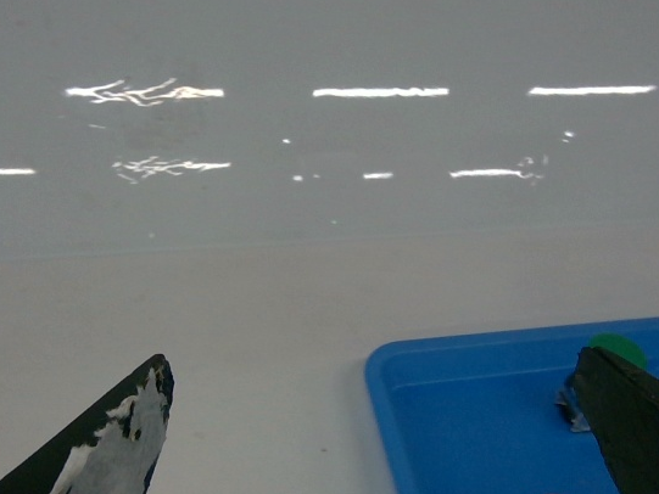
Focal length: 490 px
More than 200 millimetres between the camera and the spot at (280, 402)?
Answer: Yep.
What distance is there between the spot at (261, 381) and the spot at (630, 489)? A rough figure will do. Write numbers in words.
Answer: Three hundred forty-nine millimetres.
how far is the spot at (201, 161) from the spot at (139, 73) in real life
A rough figure will do. Write numbers in words.
Answer: One hundred nine millimetres.
Tell me how far into the scene the spot at (261, 381) sits, measured from the camera. A rough figure will do. Write numbers in words.
Answer: Four hundred eight millimetres.
Taking 390 millimetres as the threshold, is the spot at (201, 161) beyond it from the camera?
Answer: Yep.
Which one is more distant from the lens: the spot at (630, 489) or the spot at (370, 427)?
Answer: The spot at (370, 427).
